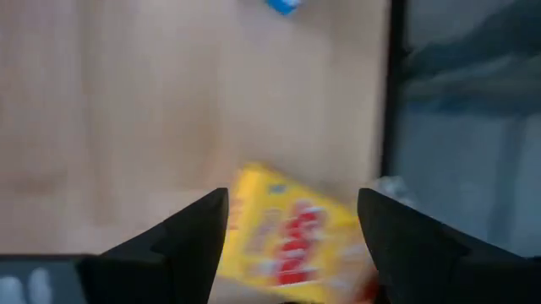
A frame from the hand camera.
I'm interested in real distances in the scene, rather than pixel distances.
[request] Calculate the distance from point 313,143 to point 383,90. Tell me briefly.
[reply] Somewhere around 8.1 cm.
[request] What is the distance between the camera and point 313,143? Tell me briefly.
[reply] Point 313,143 sits about 22.8 cm away.
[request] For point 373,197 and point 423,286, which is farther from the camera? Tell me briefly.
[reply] It's point 373,197.
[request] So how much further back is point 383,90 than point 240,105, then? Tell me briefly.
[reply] Point 383,90 is 3.4 cm farther back.
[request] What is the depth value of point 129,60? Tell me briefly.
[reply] 18.2 cm.
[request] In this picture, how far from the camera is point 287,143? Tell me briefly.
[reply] Somewhere near 22.2 cm.
